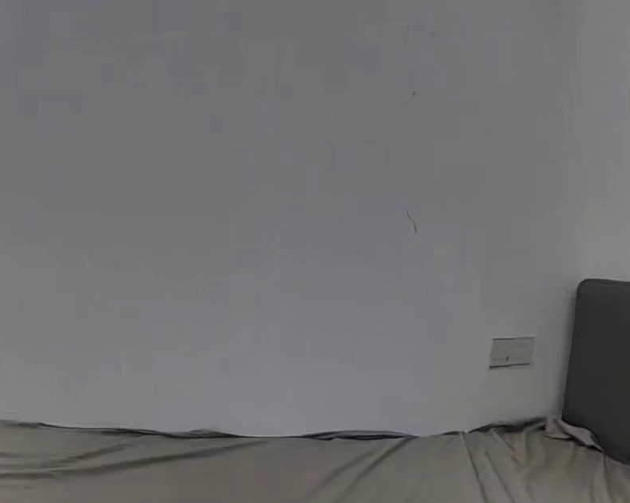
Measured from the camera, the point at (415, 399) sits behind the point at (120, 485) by 0.48 m.
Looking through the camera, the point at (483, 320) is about 1.39 m away.
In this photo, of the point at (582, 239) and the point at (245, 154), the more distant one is the point at (582, 239).
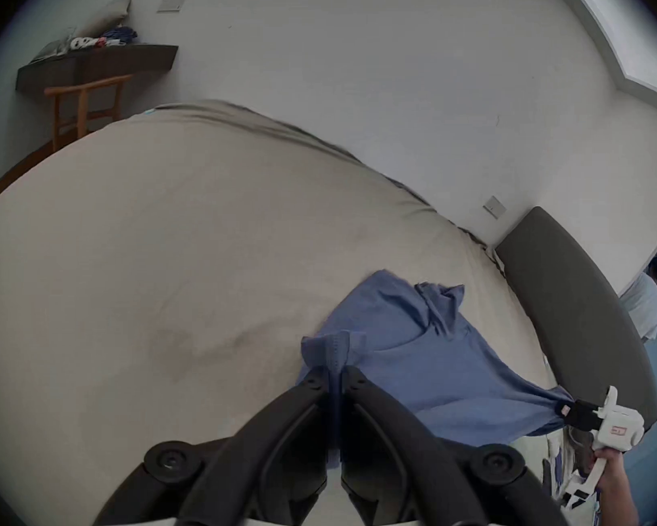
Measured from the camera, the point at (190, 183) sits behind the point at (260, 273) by 0.06 m.
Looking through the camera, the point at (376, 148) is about 1.04 m away.
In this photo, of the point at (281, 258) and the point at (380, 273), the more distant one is the point at (380, 273).
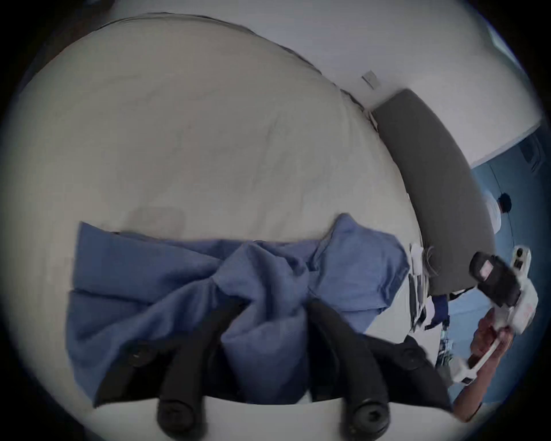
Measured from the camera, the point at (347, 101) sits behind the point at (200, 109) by 0.57 m.
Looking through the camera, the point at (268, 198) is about 0.17 m away.
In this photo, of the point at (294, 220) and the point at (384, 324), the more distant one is the point at (384, 324).
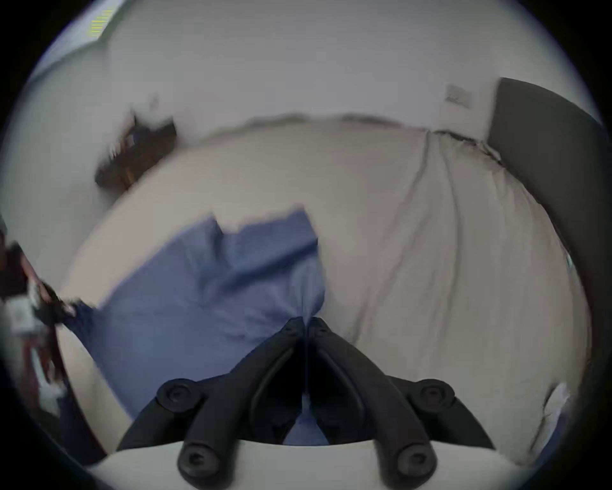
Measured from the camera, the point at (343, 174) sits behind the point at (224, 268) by 0.16 m.
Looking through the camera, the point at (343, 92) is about 0.74 m away.
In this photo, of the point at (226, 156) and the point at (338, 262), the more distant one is the point at (226, 156).
